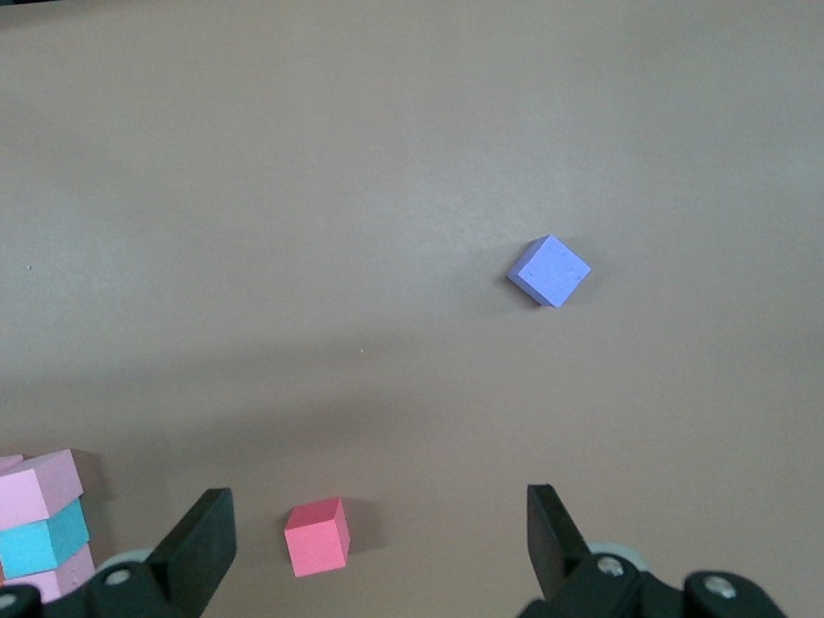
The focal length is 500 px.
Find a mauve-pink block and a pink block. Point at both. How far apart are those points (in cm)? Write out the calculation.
Mauve-pink block: pixel (75, 572), depth ≈ 59.4 cm
Pink block: pixel (316, 527), depth ≈ 57.0 cm
Difference across the image ≈ 30.2 cm
Depth difference = 59.4 − 57.0 = 2.4 cm
Distance = √(difference across the image² + depth difference²) = √(30.2² + 2.4²) = 30.3 cm
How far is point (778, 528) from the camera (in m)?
0.641
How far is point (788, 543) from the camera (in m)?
0.643
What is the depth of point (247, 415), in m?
0.618
